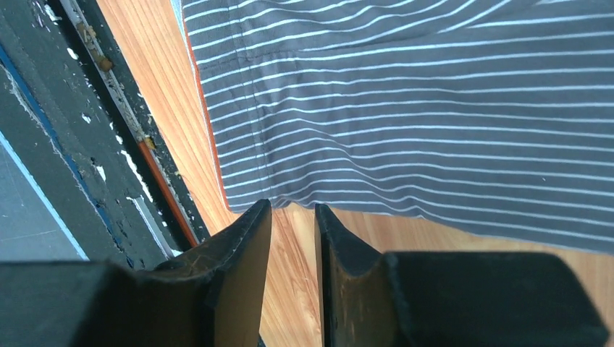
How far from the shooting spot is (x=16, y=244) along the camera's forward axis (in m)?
0.329

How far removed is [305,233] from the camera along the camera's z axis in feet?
0.646

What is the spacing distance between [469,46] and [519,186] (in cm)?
6.7

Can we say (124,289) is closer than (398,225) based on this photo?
Yes

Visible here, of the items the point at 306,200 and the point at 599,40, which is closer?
the point at 599,40

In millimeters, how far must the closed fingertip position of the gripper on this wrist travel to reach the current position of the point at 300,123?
42

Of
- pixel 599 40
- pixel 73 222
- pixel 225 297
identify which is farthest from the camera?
pixel 73 222

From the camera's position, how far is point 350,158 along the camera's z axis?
0.509 feet

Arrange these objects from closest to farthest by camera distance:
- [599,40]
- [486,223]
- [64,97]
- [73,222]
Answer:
[599,40], [486,223], [64,97], [73,222]

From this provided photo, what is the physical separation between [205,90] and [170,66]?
40mm

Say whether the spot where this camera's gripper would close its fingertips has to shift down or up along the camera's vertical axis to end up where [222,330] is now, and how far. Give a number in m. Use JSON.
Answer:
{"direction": "down", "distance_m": 0.017}

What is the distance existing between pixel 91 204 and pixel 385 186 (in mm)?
238

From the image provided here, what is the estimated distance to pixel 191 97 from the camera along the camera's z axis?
18.0 cm

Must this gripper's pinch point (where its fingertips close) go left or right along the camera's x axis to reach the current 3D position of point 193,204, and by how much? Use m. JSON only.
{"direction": "left", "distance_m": 0.074}

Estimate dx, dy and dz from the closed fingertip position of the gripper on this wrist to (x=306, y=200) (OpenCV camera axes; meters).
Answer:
(0.007, -0.002, 0.024)

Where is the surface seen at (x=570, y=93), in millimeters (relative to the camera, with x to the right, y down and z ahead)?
(104, -30, 119)

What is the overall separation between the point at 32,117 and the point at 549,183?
0.323 meters

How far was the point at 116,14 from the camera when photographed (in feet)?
0.562

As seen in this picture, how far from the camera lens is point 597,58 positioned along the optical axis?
0.370 feet

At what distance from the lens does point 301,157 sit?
161 millimetres

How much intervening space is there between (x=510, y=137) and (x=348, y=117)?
70mm

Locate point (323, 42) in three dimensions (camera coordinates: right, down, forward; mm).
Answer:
(8, -57, 136)

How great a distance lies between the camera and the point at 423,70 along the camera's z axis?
0.427 ft

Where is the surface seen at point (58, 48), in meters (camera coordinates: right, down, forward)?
(-0.157, -0.079, 0.196)

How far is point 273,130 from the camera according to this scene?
15.5cm

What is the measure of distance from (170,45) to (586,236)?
22.3cm

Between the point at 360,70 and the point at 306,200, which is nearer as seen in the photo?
the point at 360,70
